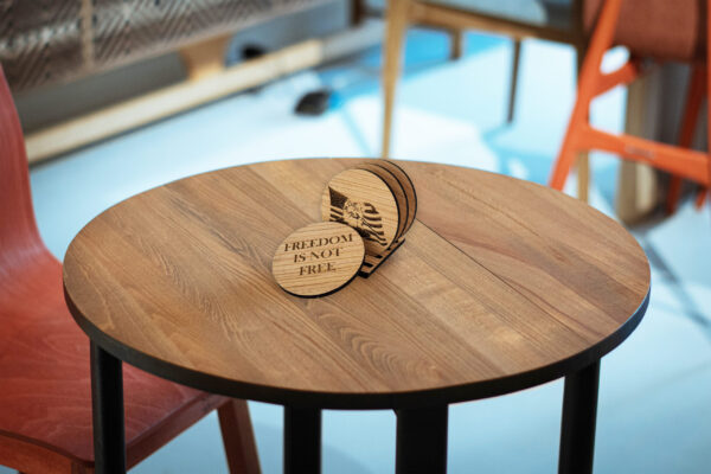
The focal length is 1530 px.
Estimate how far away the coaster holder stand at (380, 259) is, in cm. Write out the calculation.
Edge pixels: (361, 276), (402, 237)
Physical size ≈ 6.1 cm
Size in pixels = √((402 - 361)² + (276 - 237)²) = 57 px
Distance = focal length · physical size / size in pixels = 1530 · 6.1 / 57 = 163.7 cm
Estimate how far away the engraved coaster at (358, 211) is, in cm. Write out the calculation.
Edge pixels: (328, 182), (397, 234)
Physical size ≈ 9.2 cm
Size in pixels = √((397 - 328)² + (234 - 182)²) = 86 px
Distance = focal length · physical size / size in pixels = 1530 · 9.2 / 86 = 163.7 cm
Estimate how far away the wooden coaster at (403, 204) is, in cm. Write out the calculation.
Edge pixels: (379, 159), (407, 232)
Physical size ≈ 8.5 cm
Size in pixels = √((407 - 379)² + (232 - 159)²) = 78 px
Distance = focal length · physical size / size in pixels = 1530 · 8.5 / 78 = 166.7 cm
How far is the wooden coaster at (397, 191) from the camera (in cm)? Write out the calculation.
Edge pixels: (367, 161), (402, 243)
Physical size ≈ 9.4 cm
Size in pixels = √((402 - 367)² + (243 - 161)²) = 89 px
Distance = focal length · physical size / size in pixels = 1530 · 9.4 / 89 = 161.6 cm
